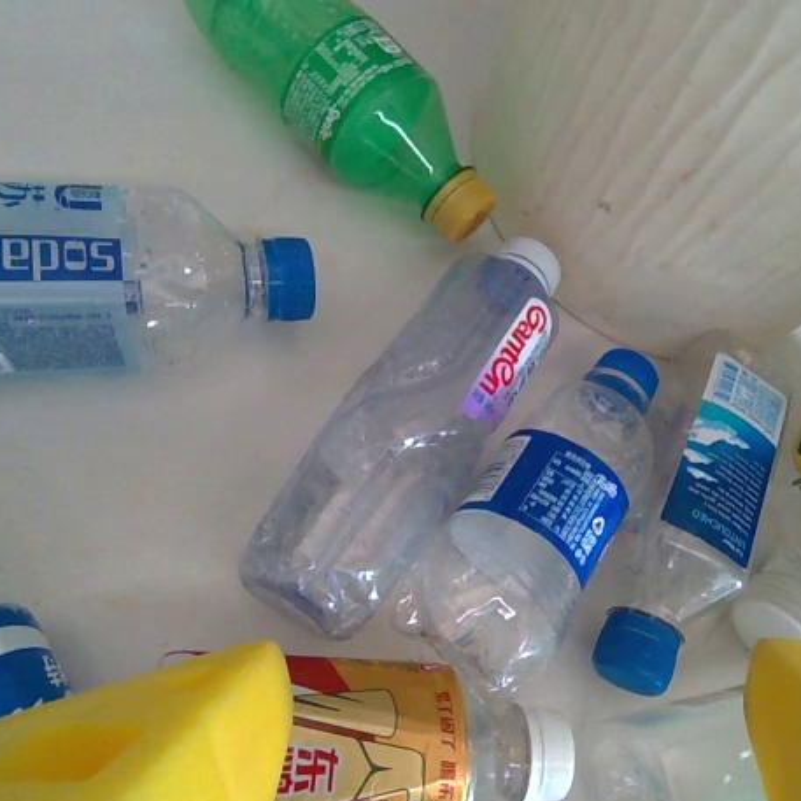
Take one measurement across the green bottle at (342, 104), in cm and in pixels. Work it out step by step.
Physical span: about 5.7 cm
Edges: (305, 143), (400, 47)
Span in the image = sqrt((400 - 305)^2 + (143 - 47)^2) = 135 px
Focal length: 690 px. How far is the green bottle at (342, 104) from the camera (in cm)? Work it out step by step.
Depth = focal length * physical span / span in the image = 690 * 5.7 / 135 = 29.1 cm
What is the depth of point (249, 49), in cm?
29.4
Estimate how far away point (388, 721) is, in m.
0.20
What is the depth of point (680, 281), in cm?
29.4
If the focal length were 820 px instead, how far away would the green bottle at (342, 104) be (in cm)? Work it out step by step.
Depth = focal length * physical span / span in the image = 820 * 5.7 / 135 = 34.6 cm
